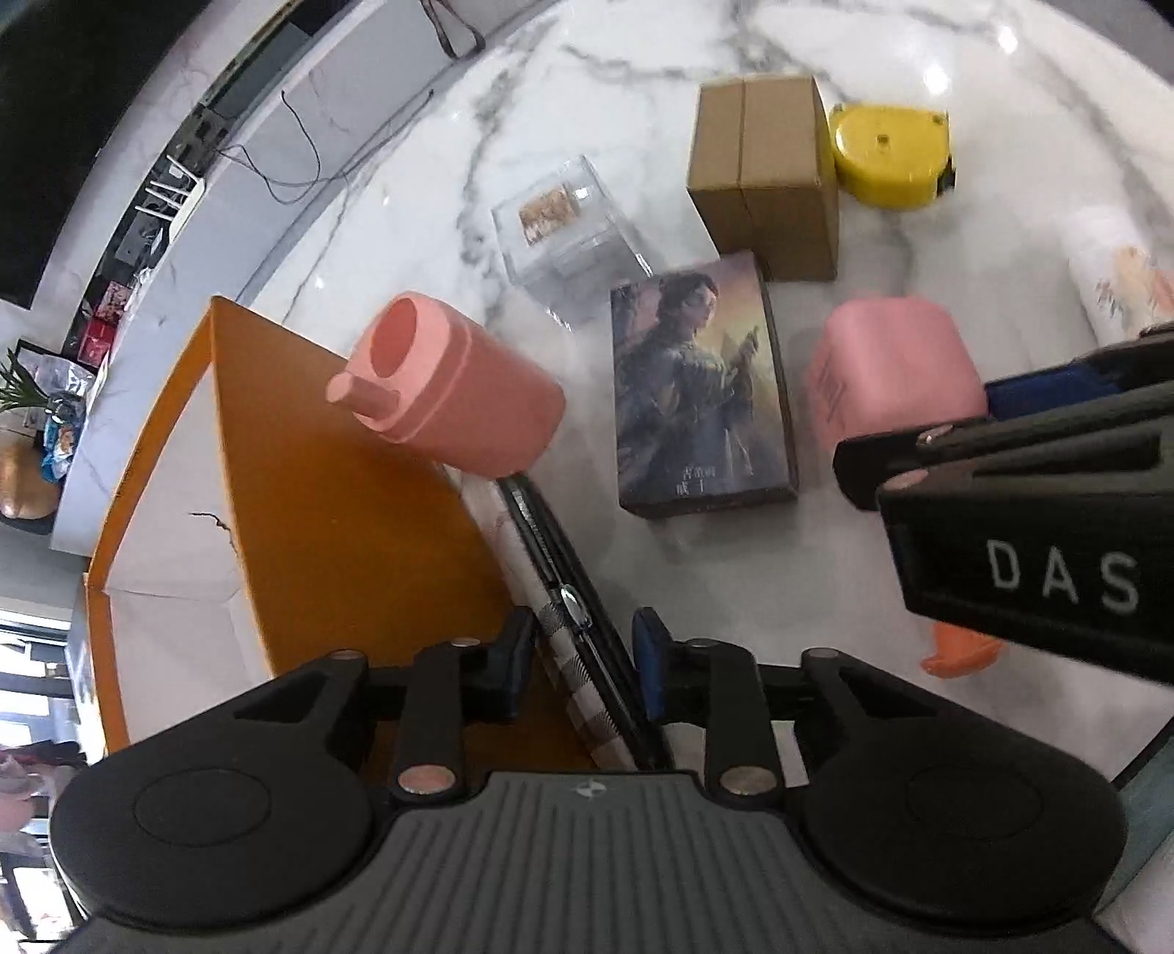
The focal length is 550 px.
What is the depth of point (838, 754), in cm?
6.0
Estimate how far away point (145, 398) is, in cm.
142.0
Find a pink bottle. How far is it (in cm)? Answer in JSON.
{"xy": [425, 379], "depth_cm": 16.7}
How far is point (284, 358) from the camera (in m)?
0.189
